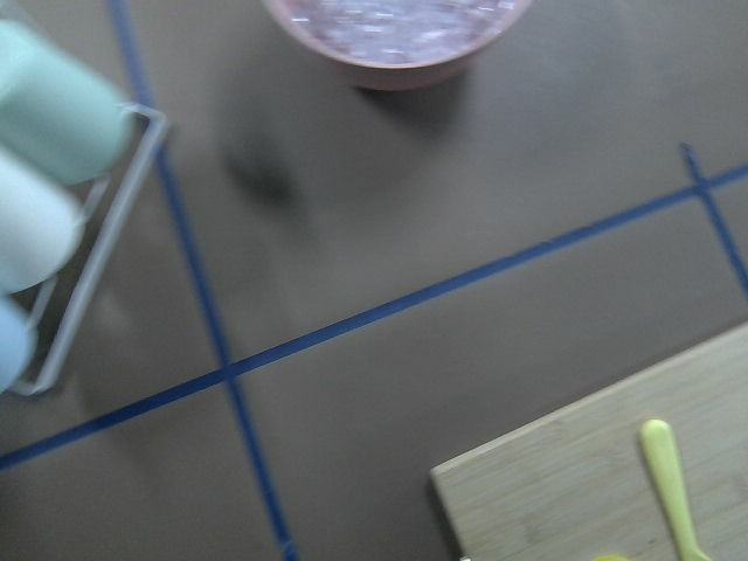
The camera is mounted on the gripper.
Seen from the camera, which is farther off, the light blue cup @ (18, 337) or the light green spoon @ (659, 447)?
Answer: The light green spoon.
